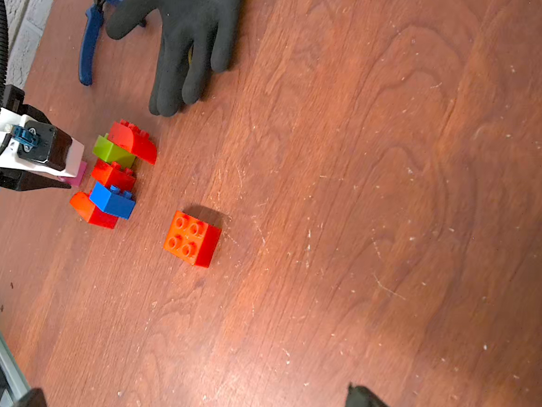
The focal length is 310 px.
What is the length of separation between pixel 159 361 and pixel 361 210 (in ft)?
0.613

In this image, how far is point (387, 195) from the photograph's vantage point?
203 millimetres

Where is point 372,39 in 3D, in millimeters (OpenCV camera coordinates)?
(61, -98, 232)

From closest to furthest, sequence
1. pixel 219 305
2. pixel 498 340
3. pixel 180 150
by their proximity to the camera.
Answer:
pixel 498 340 → pixel 219 305 → pixel 180 150

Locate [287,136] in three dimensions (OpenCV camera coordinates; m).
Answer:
(0.009, -0.045, 0.241)

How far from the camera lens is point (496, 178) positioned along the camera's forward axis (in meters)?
0.185

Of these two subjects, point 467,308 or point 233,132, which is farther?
point 233,132

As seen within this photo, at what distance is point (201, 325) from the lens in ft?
0.752

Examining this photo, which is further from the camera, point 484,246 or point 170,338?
point 170,338

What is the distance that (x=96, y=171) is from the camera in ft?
0.959

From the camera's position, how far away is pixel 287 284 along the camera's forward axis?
21.2cm

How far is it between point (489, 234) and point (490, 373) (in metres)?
0.060

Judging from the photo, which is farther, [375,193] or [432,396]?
[375,193]

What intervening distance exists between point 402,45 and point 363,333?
16.3 centimetres

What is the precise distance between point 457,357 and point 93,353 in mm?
287

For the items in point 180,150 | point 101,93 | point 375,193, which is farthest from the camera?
point 101,93

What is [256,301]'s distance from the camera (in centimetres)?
21.7

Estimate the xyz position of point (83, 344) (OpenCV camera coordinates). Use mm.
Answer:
(-191, 134, 279)

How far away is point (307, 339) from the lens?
19.8 cm

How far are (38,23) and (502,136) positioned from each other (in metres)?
0.779

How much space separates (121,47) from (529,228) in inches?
16.29

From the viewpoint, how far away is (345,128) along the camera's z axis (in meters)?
0.224

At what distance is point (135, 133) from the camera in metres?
0.284
